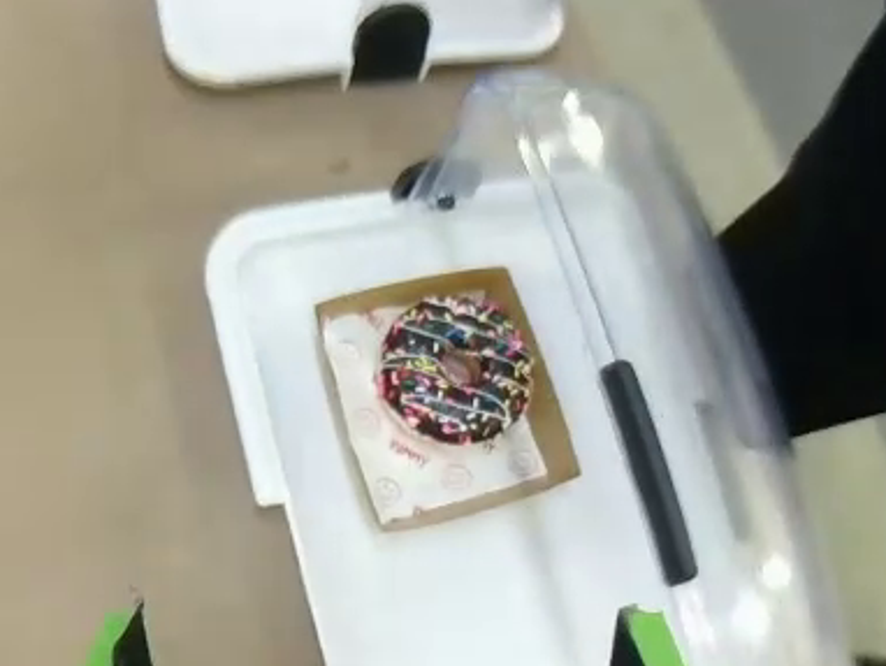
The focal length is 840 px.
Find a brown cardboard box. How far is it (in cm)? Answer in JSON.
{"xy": [546, 421], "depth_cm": 50.0}
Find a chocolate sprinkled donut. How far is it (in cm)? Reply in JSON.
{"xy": [453, 356], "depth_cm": 49.3}
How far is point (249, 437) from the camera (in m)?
0.470
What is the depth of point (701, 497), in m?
0.332
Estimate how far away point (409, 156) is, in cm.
57.3
